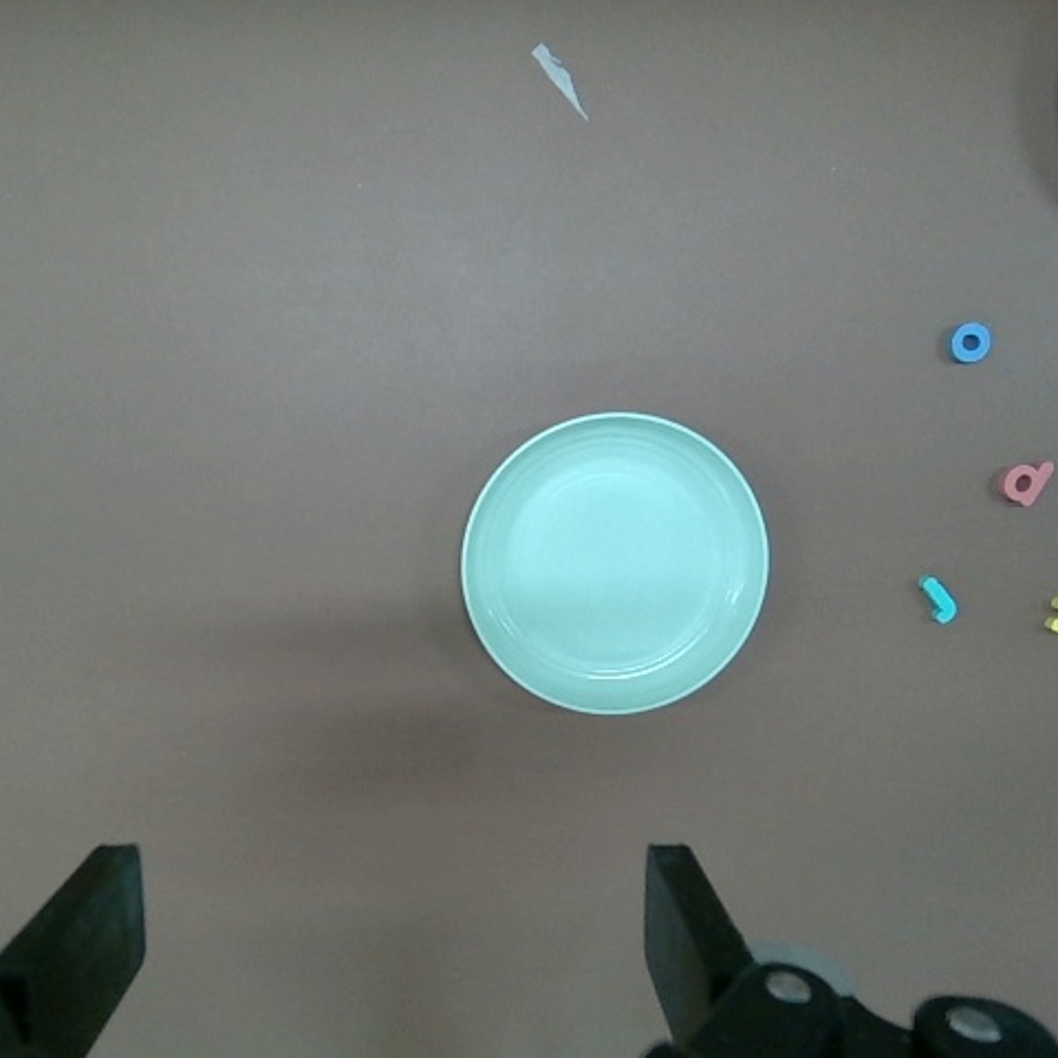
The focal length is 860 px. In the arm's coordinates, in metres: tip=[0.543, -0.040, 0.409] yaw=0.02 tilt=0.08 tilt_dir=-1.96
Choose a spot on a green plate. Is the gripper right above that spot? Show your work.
Green plate: pixel (616, 530)
Spot straight below the gripper: (455, 530)
Gap right in the image ≈ 0.107 m
Gap up in the image ≈ -0.001 m
Image right, in the arm's axes = (cos(yaw), sin(yaw)) = (cos(0.02), sin(0.02)) = (1.000, 0.020)
Image up, in the arm's axes = (-sin(yaw), cos(yaw)) = (-0.020, 1.000)
Move = gap right · image right + gap up · image up = 0.107 · (1.000, 0.020) + (-0.001) · (-0.020, 1.000) = (0.107, 0.001) m
New position = tip + move = (0.543, -0.040) + (0.107, 0.001) = (0.650, -0.039) m
Distance to move = √(0.107² + 0.001²) = 0.107 m
Lined up (within 0.02 m)? 0.107 ≥ 0.02, so no
